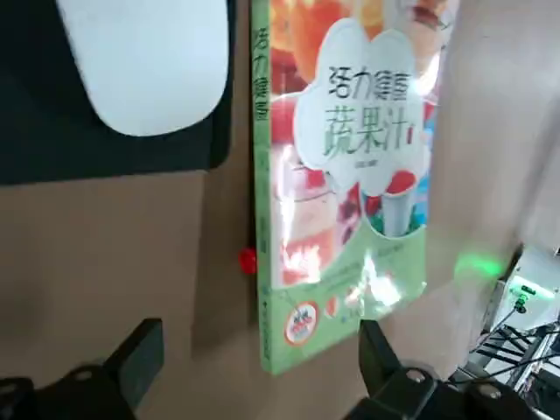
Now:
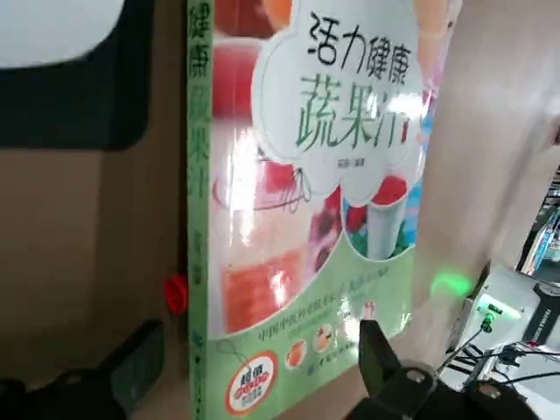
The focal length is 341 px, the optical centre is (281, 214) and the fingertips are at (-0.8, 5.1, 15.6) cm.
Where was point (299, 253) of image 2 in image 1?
[330, 231]
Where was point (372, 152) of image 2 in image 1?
[382, 154]
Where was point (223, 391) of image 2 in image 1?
[282, 326]
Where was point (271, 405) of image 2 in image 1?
[316, 342]
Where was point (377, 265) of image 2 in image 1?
[393, 241]
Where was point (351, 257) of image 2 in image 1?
[370, 235]
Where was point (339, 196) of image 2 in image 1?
[357, 189]
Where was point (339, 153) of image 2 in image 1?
[356, 158]
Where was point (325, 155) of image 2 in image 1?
[345, 160]
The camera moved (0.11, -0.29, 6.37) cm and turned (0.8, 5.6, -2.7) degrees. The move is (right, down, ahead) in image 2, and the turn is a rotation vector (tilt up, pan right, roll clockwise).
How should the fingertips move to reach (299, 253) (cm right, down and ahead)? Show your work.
Same point in image 1: (330, 231)
Lens distortion: small
With the camera's turn undone = (330, 231) rotated by (-0.8, -5.6, 2.7) degrees = (295, 237)
Disparity in y = 237 - 253 = -16 px
Pixels from centre = 237 - 214 = 23 px
Depth = (focal length * move down - pixels from centre * move ahead) / disparity = (341 * (-0.29) - 23 * 6.37) / (-16) = (-98.89 - 146.51) / (-16) = -245.4 / (-16) = 15.3 cm
Right of the camera = (x - centre x) * depth / focal length = (299 - 281) * 15.3 / 341 = 0.8 cm
Down from the camera = (y - centre y) * depth / focal length = (253 - 214) * 15.3 / 341 = 1.7 cm
From the fingertips = (right, down, depth) - fingertips = (0.8, 1.7, 15.3) - (-0.8, 5.1, 15.6) = (1.6, -3.4, -0.3) cm
Between the fingers? no
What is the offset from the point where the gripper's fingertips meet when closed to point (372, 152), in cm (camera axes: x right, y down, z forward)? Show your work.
Same point in image 1: (382, 154)
Lens distortion: small
With the camera's turn undone = (382, 154) rotated by (-0.8, -5.6, 2.7) degrees = (349, 164)
Disparity in x = 349 - 372 = -23 px
Pixels from centre = 349 - 281 = 68 px
Depth = (focal length * move right - pixels from centre * move ahead) / disparity = (341 * 0.11 - 68 * 6.37) / (-23) = (37.51 - 433.16) / (-23) = -395.65 / (-23) = 17.2 cm
Right of the camera = (x - centre x) * depth / focal length = (372 - 281) * 17.2 / 341 = 4.6 cm
Down from the camera = (y - centre y) * depth / focal length = (152 - 214) * 17.2 / 341 = -3.1 cm
From the fingertips = (right, down, depth) - fingertips = (4.6, -3.1, 17.2) - (-0.8, 5.1, 15.6) = (5.4, -8.2, 1.6) cm
Between the fingers? no
